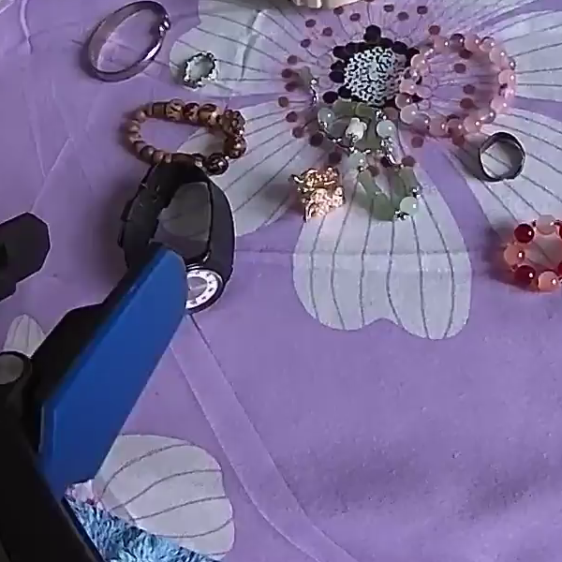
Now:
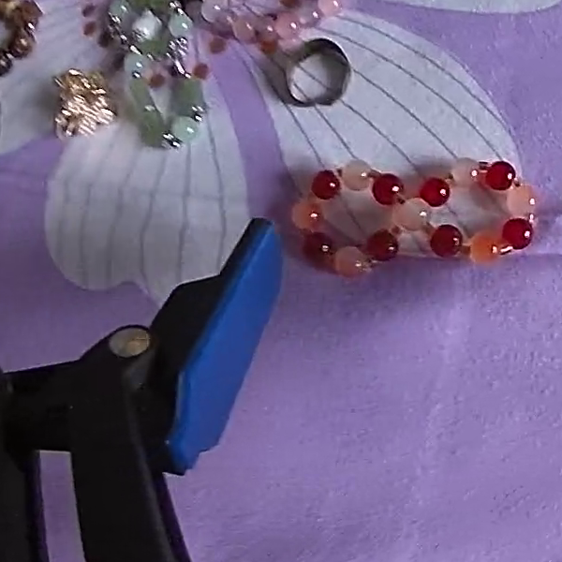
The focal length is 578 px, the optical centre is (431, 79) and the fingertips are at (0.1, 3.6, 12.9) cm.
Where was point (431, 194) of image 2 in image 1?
out of view
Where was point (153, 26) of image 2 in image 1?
[361, 130]
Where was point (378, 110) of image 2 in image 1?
[547, 178]
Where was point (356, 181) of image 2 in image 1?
[546, 228]
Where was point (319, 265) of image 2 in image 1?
[527, 287]
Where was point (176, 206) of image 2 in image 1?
[411, 260]
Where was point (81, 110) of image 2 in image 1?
[322, 198]
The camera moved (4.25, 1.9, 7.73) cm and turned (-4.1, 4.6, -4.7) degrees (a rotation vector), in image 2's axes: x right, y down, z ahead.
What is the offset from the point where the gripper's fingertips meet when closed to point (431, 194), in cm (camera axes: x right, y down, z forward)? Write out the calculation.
Same point in image 1: out of view, so can't triangulate
Estimated depth ≈ 14.8 cm
Right of the camera = (x - centre x) * depth / focal length = (431 - 431) * 14.8 / 578 = 0.0 cm
Down from the camera = (y - centre y) * depth / focal length = (194 - 79) * 14.8 / 578 = 2.9 cm
From the fingertips = (right, down, depth) - fingertips = (0.0, 2.9, 14.8) - (0.1, 3.6, 12.9) = (-0.1, -0.7, 1.9) cm
Between the fingers? no
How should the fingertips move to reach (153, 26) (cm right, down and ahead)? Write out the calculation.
Same point in image 1: (361, 130)
Lens distortion: too large to triangulate
Estimated depth ≈ 18.4 cm
Right of the camera ≈ -9.7 cm
Down from the camera ≈ -1.8 cm
From the fingertips = (right, down, depth) - fingertips = (-9.7, -1.8, 18.4) - (0.1, 3.6, 12.9) = (-9.8, -5.4, 5.5) cm
Between the fingers? no
